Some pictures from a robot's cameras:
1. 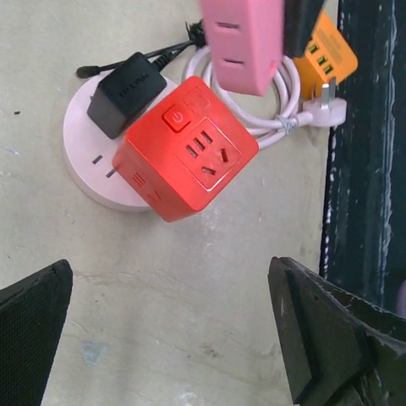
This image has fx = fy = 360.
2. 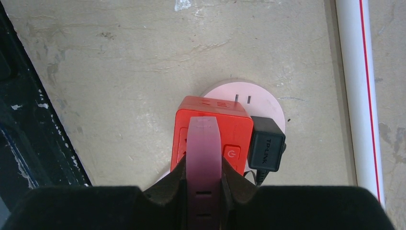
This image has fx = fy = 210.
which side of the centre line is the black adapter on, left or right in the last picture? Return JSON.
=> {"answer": "right"}
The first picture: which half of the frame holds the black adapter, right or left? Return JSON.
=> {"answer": "left"}
